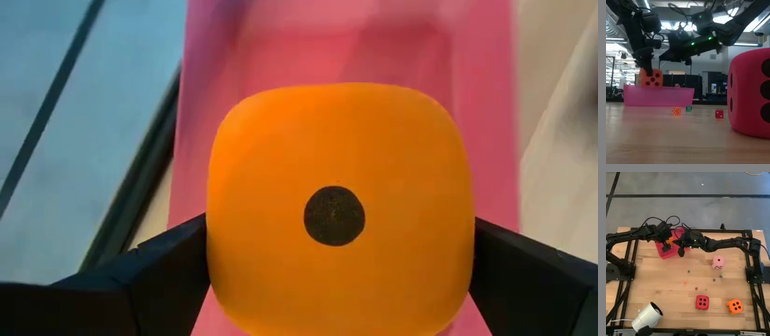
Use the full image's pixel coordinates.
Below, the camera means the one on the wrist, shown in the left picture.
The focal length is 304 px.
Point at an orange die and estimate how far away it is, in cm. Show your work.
Pixel: (337, 205)
Edges: (206, 210), (472, 208)
Span in pixels = √((472 − 206)² + (210 − 208)²) = 266 px
Real span ≈ 7.8 cm
Depth = focal length × real span ÷ span in pixels = 304 × 7.8 ÷ 266 = 8.9 cm
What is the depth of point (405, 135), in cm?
8.7
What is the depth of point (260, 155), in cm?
8.9
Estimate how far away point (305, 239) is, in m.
0.087
